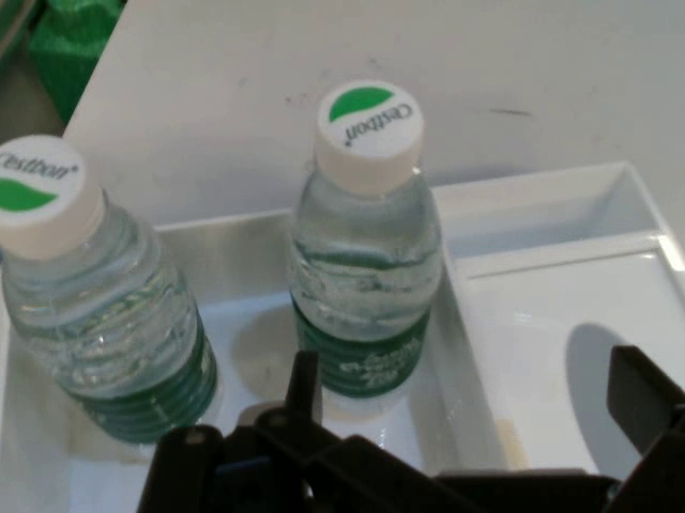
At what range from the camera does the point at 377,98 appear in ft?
0.62

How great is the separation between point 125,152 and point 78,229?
0.27 meters

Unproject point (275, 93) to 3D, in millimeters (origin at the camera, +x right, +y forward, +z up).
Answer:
(-47, 453, 114)

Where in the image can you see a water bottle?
[367, 251]

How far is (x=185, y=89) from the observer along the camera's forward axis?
45.6 centimetres

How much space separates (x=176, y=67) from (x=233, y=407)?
0.851ft

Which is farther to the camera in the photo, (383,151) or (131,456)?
(131,456)

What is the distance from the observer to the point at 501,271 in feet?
0.95

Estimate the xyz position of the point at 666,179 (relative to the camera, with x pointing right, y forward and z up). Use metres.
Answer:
(0.204, 0.414, 0.049)

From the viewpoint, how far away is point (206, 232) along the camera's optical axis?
0.30 metres

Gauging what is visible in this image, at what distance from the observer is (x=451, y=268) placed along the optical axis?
0.954ft

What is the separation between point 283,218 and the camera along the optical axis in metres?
0.30

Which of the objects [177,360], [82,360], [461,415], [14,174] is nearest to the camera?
[14,174]

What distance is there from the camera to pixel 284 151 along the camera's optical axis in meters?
0.43

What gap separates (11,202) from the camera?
0.17 m

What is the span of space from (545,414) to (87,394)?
0.17 m

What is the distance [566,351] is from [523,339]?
0.059ft

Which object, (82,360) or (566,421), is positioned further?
(566,421)
